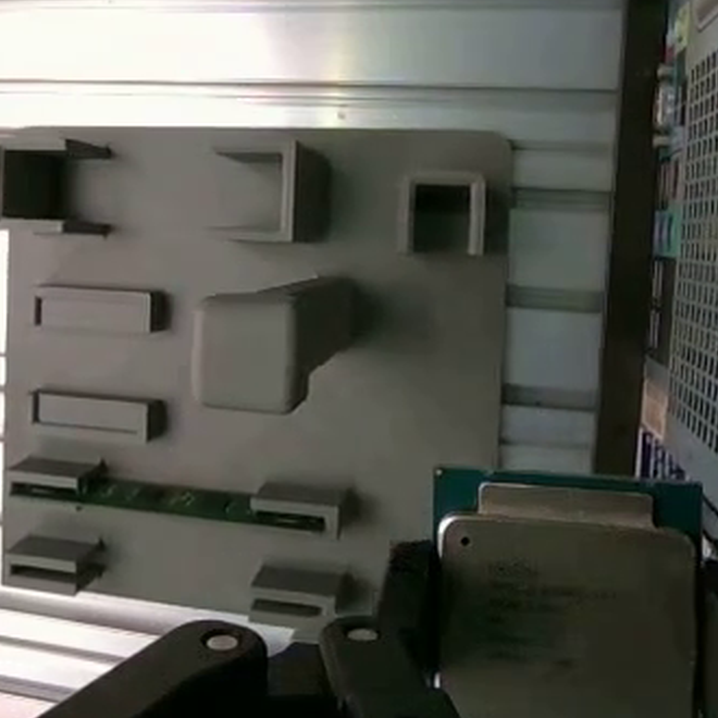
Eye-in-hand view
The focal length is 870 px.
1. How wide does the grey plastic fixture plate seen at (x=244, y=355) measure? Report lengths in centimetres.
21.3 cm, roughly.
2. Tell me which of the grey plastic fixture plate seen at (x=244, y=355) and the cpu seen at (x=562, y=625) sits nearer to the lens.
Should be the cpu.
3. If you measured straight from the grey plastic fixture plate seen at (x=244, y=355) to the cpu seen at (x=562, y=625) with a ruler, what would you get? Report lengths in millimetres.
About 98 mm.
